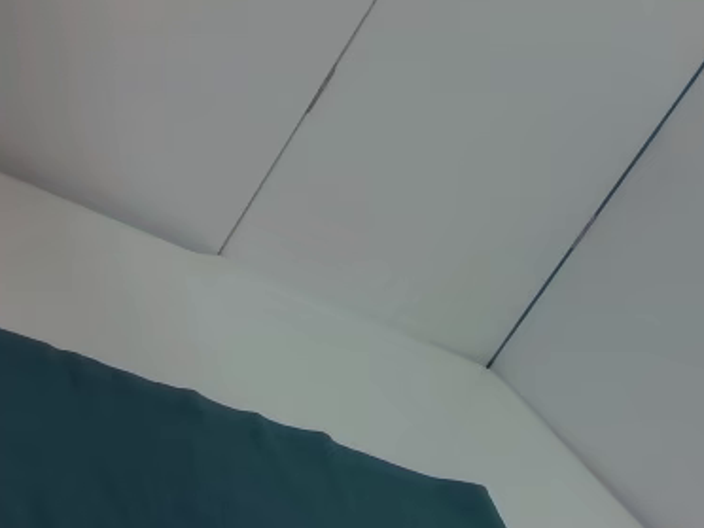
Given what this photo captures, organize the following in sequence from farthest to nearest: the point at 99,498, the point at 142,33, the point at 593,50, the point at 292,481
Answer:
the point at 593,50
the point at 142,33
the point at 292,481
the point at 99,498

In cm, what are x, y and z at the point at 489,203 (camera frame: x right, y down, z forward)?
(14.0, -6.2, 117.9)

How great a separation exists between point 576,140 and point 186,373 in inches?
22.73

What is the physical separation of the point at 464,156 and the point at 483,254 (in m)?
0.129

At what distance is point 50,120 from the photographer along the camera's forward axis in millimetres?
925

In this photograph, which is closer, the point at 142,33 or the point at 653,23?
the point at 142,33

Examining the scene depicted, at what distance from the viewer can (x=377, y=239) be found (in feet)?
3.724

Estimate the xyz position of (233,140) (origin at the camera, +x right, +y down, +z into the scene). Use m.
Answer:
(-0.103, -0.107, 1.007)

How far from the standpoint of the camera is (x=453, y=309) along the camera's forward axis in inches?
48.62

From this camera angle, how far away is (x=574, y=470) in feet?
3.719

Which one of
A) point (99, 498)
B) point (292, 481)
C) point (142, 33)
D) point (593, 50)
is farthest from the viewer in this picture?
point (593, 50)

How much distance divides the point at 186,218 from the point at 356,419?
0.258 meters

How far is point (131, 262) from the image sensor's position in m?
0.912

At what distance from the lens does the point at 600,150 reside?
121.5 centimetres

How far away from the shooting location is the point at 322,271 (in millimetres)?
1123

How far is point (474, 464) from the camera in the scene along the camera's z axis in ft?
3.162

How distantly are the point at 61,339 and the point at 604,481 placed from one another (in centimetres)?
64.5

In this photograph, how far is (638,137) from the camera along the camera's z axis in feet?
4.039

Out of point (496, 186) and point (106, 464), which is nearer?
point (106, 464)

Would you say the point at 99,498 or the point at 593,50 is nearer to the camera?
the point at 99,498

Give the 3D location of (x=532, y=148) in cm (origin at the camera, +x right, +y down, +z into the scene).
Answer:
(18.2, -11.6, 116.8)

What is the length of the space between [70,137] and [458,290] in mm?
461

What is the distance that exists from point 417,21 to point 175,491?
1.823ft
